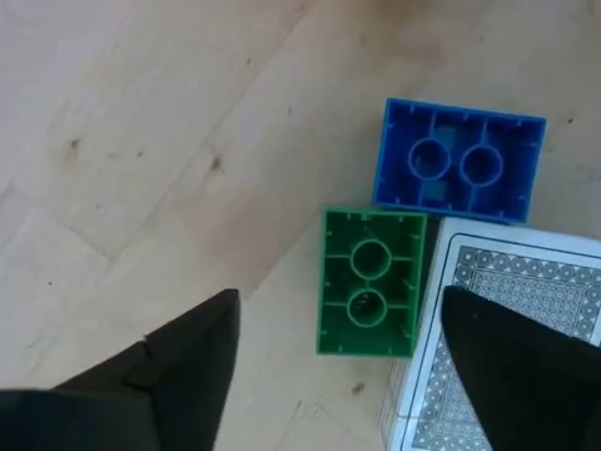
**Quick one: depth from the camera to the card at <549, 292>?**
around 13.4 cm

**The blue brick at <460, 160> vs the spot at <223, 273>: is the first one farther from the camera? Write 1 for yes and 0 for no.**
0

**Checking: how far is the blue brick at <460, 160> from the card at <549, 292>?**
around 5.5 cm

